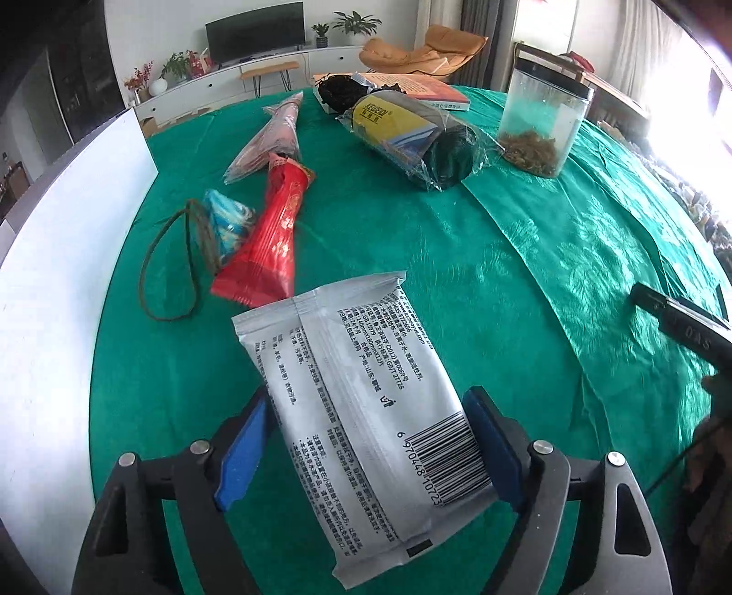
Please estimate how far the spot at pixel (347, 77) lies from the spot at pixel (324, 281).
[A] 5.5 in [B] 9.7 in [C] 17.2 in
[B] 9.7 in

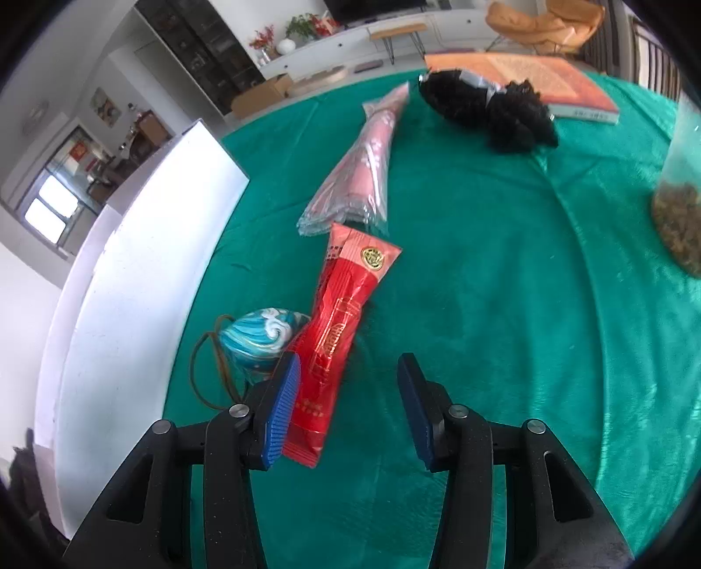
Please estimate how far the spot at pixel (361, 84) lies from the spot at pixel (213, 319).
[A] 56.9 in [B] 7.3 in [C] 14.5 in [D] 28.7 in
[C] 14.5 in

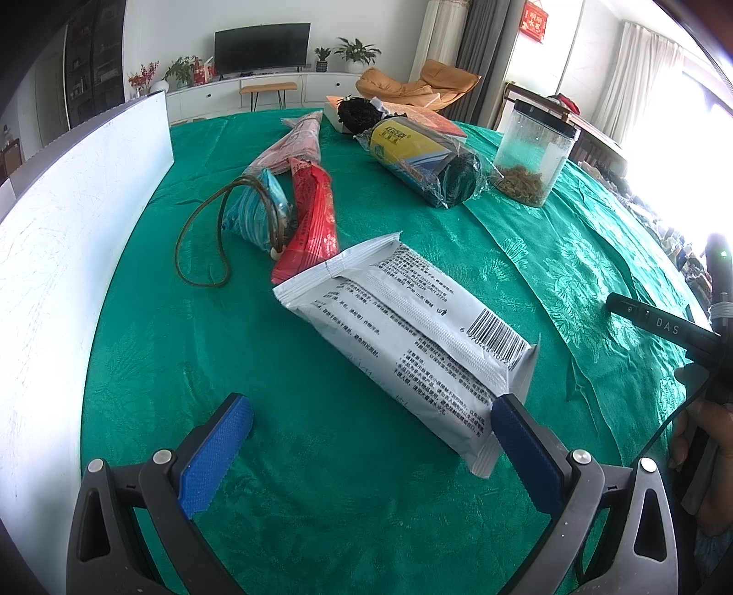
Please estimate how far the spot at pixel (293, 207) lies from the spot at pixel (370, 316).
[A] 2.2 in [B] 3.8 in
[B] 3.8 in

